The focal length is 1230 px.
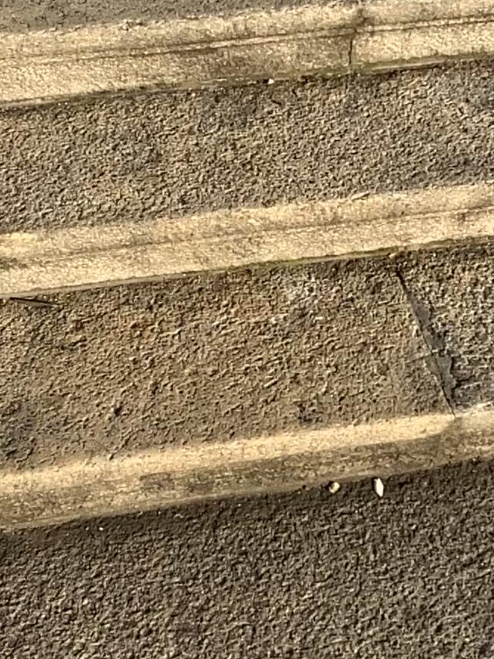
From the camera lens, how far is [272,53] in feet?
6.13

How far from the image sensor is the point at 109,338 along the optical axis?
1.70m

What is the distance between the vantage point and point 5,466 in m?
1.53

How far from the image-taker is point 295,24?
1.86 meters

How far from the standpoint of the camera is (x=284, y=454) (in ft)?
5.16

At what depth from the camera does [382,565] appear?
1.57m

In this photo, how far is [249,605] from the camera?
1520 millimetres

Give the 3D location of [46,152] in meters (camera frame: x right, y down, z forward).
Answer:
(-0.29, -0.26, 1.80)

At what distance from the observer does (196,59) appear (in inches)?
73.5

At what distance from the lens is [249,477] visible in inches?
63.1
